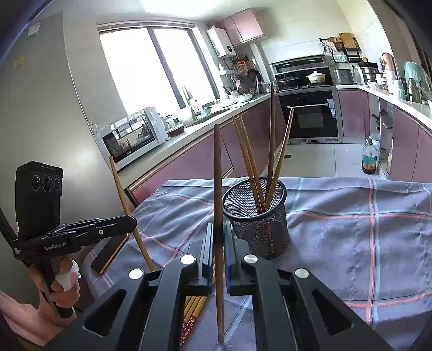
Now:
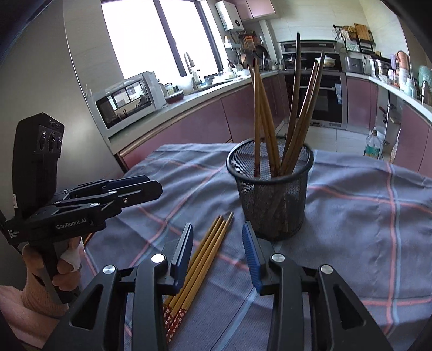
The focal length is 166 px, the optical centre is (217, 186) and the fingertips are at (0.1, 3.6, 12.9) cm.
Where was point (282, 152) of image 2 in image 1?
[264, 189]
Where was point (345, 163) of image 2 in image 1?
[328, 187]
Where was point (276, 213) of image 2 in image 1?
[264, 239]
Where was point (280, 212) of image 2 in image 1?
[267, 238]
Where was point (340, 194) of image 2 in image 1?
[322, 216]
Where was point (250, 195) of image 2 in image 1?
[241, 228]
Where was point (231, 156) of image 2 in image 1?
[224, 197]
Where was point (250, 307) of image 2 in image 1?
[245, 312]
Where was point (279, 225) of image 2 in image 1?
[267, 248]
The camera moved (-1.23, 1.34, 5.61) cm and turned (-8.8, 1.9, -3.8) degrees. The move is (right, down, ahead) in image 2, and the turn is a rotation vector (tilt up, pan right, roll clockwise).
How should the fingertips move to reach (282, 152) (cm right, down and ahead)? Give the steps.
Same point in image 1: (264, 189)
Lens distortion: too large to triangulate
Depth by eye: about 17.8 cm
Right of the camera: about 7.5 cm
Down from the camera: about -4.0 cm
Offset = (right, down, depth) - fingertips = (7.5, -4.0, 17.8) - (0.1, 3.6, 12.9) = (7.4, -7.6, 4.9) cm
Would the fingertips close on that exact spot? no
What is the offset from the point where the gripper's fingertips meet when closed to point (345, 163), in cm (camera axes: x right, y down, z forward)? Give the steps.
Same point in image 1: (328, 187)
Lens distortion: too large to triangulate
Depth by eye: about 22.6 cm
Right of the camera: about 22.6 cm
Down from the camera: about -4.1 cm
Offset = (right, down, depth) - fingertips = (22.6, -4.1, 22.6) - (0.1, 3.6, 12.9) = (22.5, -7.7, 9.7) cm
Would the fingertips close on that exact spot? no
